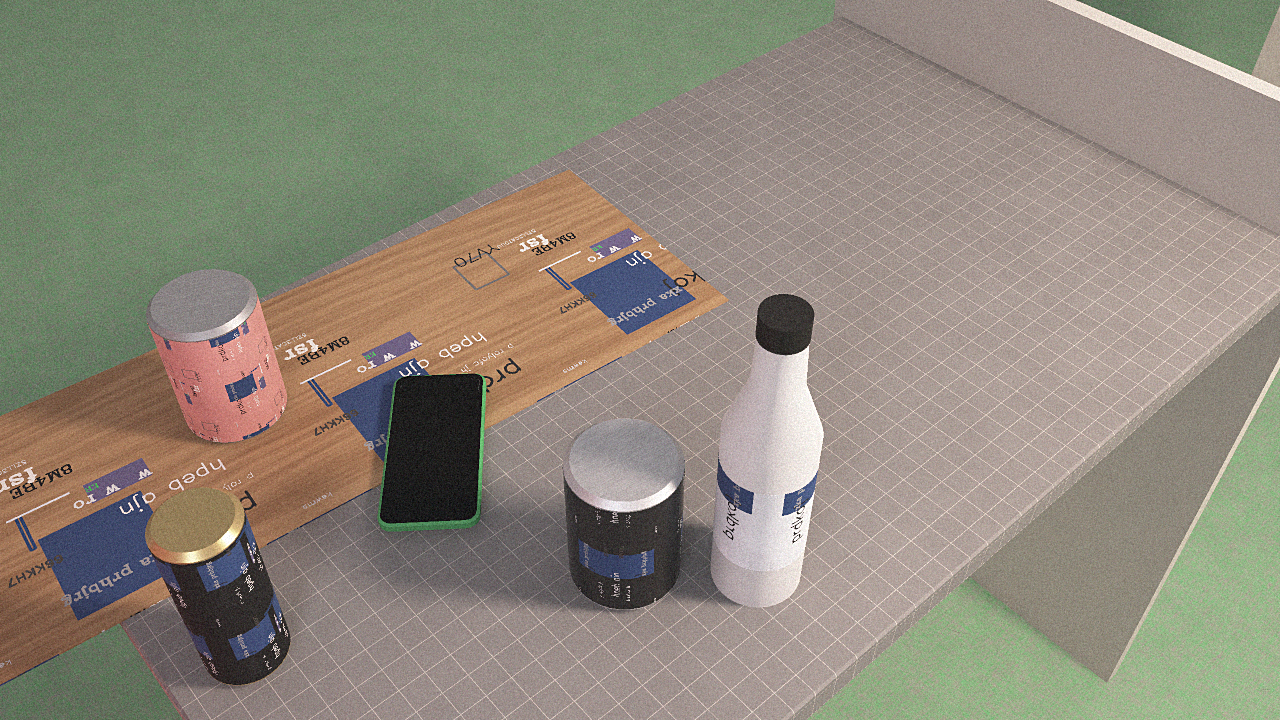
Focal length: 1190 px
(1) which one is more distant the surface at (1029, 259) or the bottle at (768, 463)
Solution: surface at (1029, 259)
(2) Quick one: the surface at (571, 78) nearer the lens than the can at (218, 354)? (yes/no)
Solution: No
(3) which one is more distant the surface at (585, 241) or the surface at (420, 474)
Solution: surface at (585, 241)
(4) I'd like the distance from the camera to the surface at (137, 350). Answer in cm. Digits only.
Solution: 194.1
